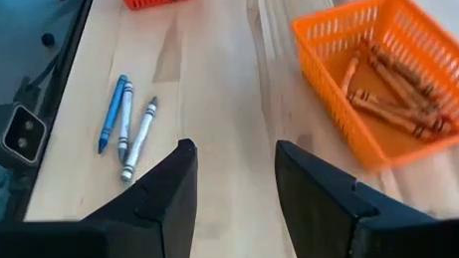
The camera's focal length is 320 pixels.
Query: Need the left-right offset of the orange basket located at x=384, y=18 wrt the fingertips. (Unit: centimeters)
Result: 16.2 cm right
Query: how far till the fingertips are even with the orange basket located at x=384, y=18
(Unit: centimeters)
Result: 22.9 cm
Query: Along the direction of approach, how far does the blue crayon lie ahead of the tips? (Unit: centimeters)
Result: 21.0 cm
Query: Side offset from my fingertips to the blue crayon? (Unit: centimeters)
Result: 10.9 cm left
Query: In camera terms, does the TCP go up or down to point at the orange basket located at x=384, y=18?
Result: up
